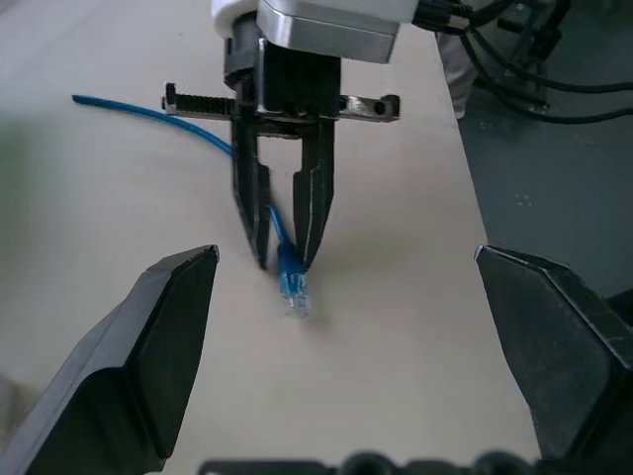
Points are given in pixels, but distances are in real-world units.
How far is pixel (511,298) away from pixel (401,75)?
roughly 30.0 cm
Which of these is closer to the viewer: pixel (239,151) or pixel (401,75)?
pixel (239,151)
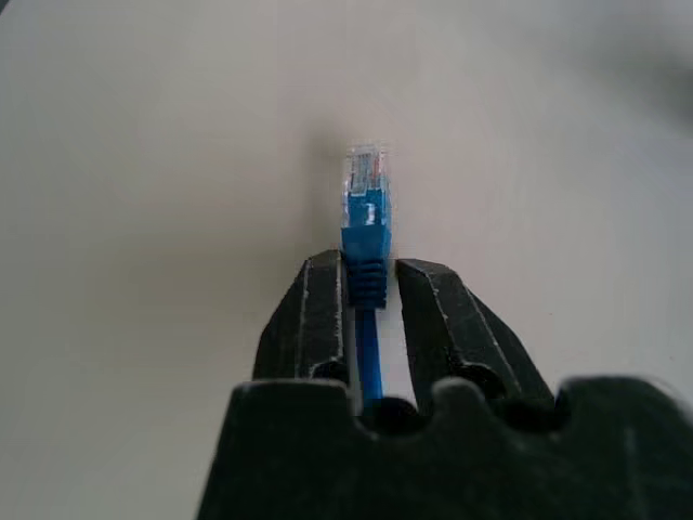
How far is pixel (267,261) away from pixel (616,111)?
roughly 11.1 cm
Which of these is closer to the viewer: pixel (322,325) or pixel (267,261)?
pixel (322,325)
